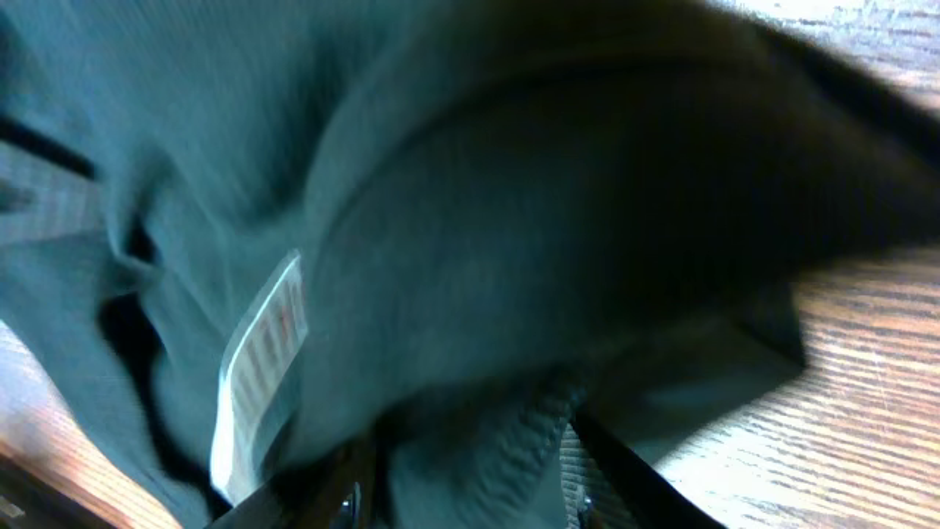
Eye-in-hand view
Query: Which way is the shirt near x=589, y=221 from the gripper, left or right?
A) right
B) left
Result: A
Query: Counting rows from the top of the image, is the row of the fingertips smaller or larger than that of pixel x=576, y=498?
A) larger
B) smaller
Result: B
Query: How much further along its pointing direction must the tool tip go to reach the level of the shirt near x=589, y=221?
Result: 1.2 inches
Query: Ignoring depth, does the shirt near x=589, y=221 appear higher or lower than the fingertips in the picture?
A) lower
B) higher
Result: B
